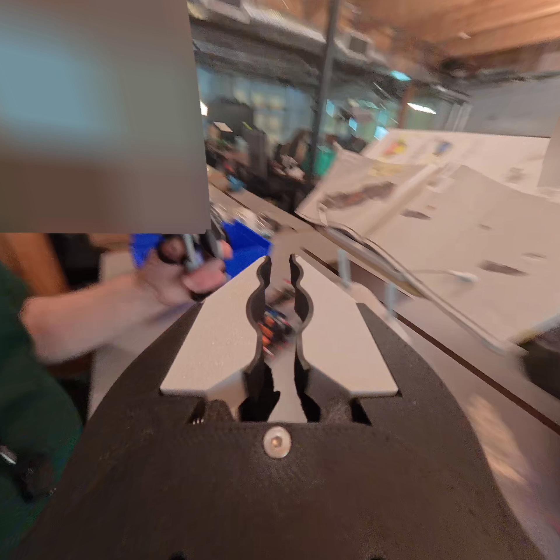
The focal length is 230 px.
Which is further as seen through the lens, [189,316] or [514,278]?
[514,278]

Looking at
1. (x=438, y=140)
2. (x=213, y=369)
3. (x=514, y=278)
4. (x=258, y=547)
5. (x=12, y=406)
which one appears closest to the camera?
(x=258, y=547)

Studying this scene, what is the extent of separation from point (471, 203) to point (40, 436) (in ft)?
2.007

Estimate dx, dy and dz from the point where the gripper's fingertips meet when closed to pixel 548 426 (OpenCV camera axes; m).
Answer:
(0.410, 0.239, 0.207)

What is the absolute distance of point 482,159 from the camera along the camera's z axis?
39.6 centimetres

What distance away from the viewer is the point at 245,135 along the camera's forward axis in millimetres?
1747

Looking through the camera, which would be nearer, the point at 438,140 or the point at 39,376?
the point at 39,376

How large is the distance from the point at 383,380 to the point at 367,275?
69.3 cm

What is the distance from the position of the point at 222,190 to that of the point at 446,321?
1.485m

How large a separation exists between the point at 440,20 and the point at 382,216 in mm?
6996

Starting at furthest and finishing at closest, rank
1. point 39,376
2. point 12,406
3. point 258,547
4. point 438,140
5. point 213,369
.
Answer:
point 438,140
point 39,376
point 12,406
point 213,369
point 258,547

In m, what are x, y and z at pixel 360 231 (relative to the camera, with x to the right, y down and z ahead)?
(0.149, -0.089, 0.434)

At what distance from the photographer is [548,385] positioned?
40.9 centimetres

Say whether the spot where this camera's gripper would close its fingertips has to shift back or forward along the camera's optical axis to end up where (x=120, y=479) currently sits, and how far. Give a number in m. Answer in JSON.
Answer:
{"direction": "back", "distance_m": 0.108}

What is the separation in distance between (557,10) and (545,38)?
2.290ft

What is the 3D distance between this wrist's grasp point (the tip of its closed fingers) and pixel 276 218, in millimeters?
980

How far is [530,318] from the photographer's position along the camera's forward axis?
271mm

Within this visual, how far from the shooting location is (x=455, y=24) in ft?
14.526

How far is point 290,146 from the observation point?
314.8 cm

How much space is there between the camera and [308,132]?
9.819ft

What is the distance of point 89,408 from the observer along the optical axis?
1.062ft

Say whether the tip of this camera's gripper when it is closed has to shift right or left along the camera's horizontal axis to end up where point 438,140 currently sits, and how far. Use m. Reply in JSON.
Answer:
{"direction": "right", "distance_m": 0.318}

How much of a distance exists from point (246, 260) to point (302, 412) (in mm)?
345

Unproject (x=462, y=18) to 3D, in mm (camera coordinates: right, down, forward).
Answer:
(3353, -4806, 4318)

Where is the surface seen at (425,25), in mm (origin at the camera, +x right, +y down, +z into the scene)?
(2892, -5063, 4674)

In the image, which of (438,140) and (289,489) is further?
(438,140)

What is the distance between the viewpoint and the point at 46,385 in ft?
0.903
